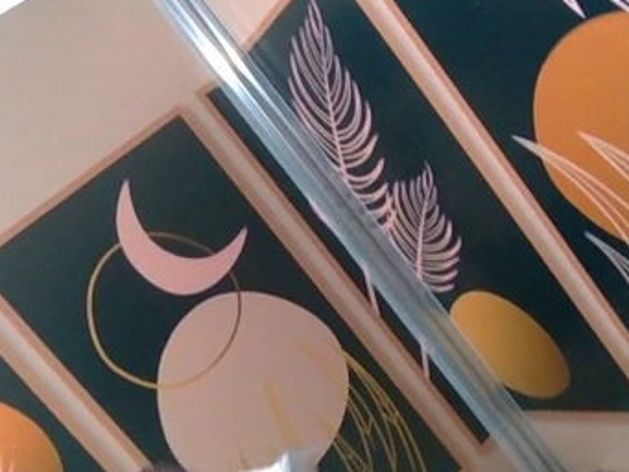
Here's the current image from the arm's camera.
I need to know if pixel (106, 39) is closer than 200 centimetres to the camera. yep
Is it more than 60 centimetres from the camera to pixel (130, 358)? yep
Would you say pixel (139, 469) sits under 100 centimetres away from the camera? yep
For my depth test, please say which of pixel (117, 56) and pixel (384, 39) is the farther object. pixel (117, 56)
